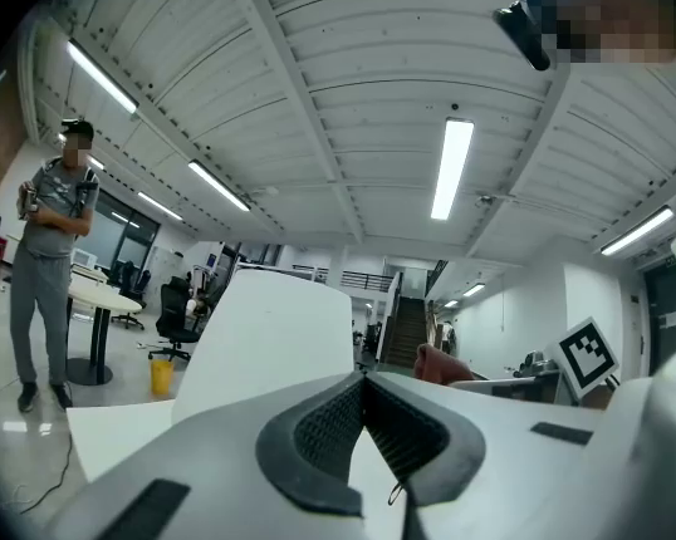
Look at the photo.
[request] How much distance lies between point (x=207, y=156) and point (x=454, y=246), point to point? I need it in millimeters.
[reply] 4256 mm.
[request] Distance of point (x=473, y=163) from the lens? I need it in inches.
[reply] 61 in.
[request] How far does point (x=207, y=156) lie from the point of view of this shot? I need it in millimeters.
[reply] 2394 mm.
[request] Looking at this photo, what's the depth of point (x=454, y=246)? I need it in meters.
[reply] 2.98 m.
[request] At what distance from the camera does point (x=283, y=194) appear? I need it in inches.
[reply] 118 in.
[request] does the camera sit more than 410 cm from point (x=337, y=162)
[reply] No.
